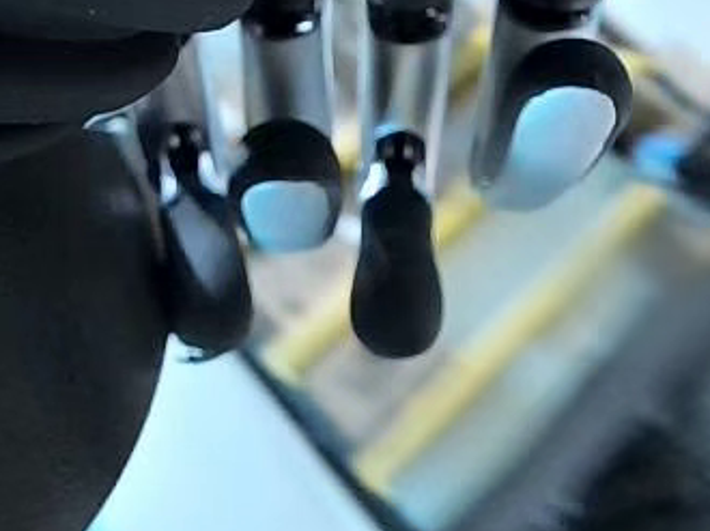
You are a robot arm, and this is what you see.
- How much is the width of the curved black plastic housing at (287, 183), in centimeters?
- 2.0 cm
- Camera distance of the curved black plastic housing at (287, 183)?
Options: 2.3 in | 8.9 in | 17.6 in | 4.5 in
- 4.5 in
